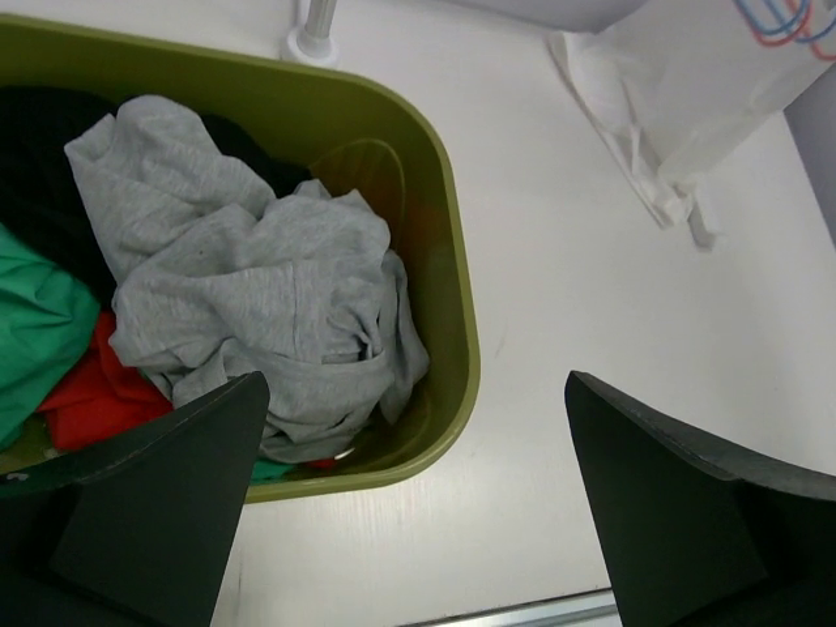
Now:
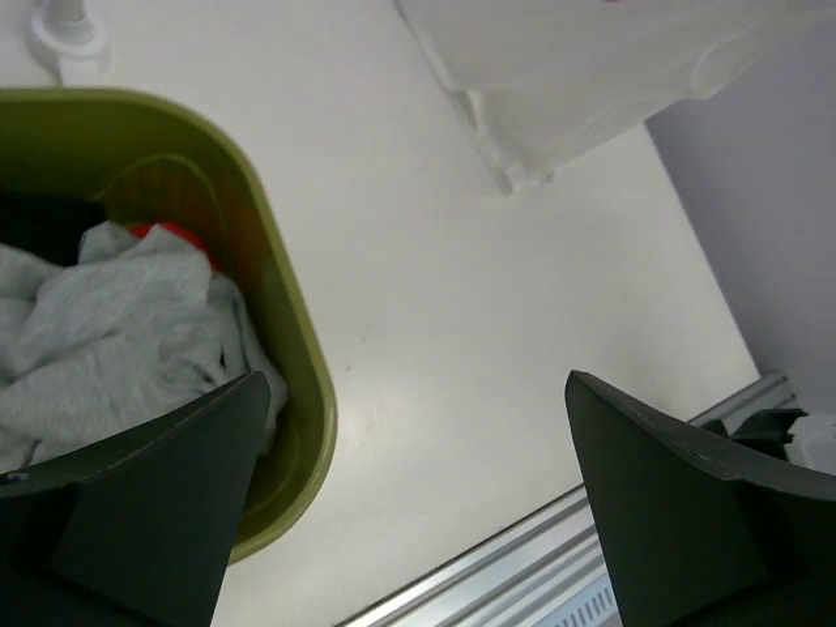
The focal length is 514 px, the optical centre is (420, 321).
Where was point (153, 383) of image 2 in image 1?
[325, 316]
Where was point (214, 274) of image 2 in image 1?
[390, 246]
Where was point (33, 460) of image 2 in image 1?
[219, 351]
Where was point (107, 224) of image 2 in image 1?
[317, 180]
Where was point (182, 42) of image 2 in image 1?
[392, 70]
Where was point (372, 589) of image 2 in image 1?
[452, 601]
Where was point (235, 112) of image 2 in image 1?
hidden
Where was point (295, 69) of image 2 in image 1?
[481, 108]
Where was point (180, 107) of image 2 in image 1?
[401, 98]
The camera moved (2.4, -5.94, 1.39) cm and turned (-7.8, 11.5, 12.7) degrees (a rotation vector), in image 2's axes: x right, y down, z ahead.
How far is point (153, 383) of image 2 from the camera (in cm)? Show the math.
In image 1: (325, 316)
Lens distortion: small
Without the rotation = (325, 316) rotated by (7.8, -11.5, -12.7) degrees = (205, 278)
Parallax in y = 278 − 383 = -105 px
Pixels from centre = 278 − 321 = -43 px
Depth = (focal length × move down − pixels from centre × move ahead) / parallax = (514 × (-5.94) − (-43) × 1.39) / (-105) = (-3053.16 − (-59.77)) / (-105) = -2993.39 / (-105) = 28.5 cm
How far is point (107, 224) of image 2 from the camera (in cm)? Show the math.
In image 1: (317, 180)
Lens distortion: small
Without the rotation = (317, 180) rotated by (7.8, -11.5, -12.7) degrees = (155, 131)
Parallax in y = 131 − 224 = -93 px
Pixels from centre = 131 − 321 = -190 px
Depth = (focal length × move down − pixels from centre × move ahead) / parallax = (514 × (-5.94) − (-190) × 1.39) / (-93) = (-3053.16 − (-264.1)) / (-93) = -2789.06 / (-93) = 30.0 cm
